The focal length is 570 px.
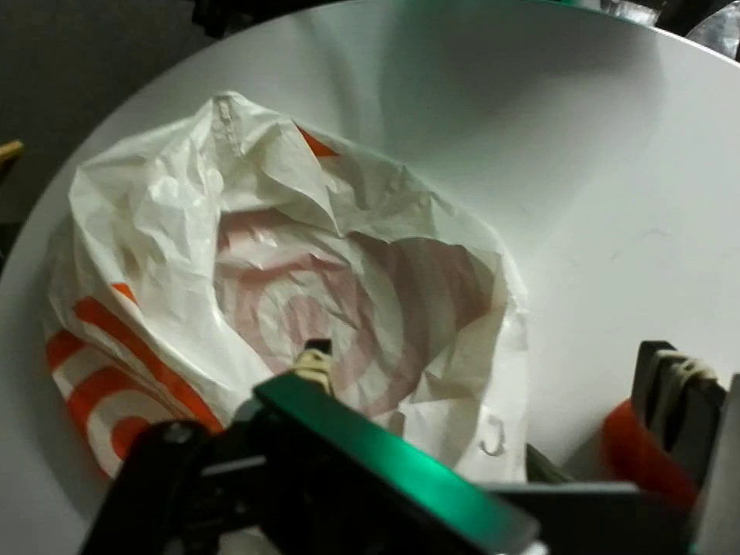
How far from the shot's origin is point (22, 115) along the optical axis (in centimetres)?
200.3

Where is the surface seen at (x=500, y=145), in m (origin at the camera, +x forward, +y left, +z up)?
(0.410, -0.095, 0.096)

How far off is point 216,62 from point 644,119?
33.3 centimetres

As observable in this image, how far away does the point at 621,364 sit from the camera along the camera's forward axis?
40.1 centimetres

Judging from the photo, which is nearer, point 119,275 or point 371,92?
point 119,275

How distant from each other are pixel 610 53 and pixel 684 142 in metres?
0.076

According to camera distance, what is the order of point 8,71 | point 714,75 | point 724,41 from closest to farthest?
point 714,75, point 724,41, point 8,71

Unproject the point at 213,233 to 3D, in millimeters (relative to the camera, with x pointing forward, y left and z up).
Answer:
(408, 112, 32)

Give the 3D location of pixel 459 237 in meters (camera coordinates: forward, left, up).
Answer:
(0.393, -0.062, 0.028)

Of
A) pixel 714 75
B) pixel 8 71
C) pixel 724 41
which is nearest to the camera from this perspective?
pixel 714 75

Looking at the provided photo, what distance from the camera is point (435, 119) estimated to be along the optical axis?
1.389 feet

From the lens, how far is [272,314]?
0.485 meters

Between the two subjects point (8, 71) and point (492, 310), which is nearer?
point (492, 310)

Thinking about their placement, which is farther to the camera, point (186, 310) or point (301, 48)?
point (301, 48)

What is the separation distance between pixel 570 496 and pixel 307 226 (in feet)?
1.286

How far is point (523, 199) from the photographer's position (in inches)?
16.14

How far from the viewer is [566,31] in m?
0.382

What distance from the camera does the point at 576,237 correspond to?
1.313 ft

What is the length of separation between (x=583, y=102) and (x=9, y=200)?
2237mm

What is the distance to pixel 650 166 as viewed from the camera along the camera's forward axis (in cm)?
37.8

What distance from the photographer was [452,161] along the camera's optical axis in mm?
424

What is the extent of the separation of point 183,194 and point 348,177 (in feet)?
0.407

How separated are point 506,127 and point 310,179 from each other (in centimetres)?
15.1
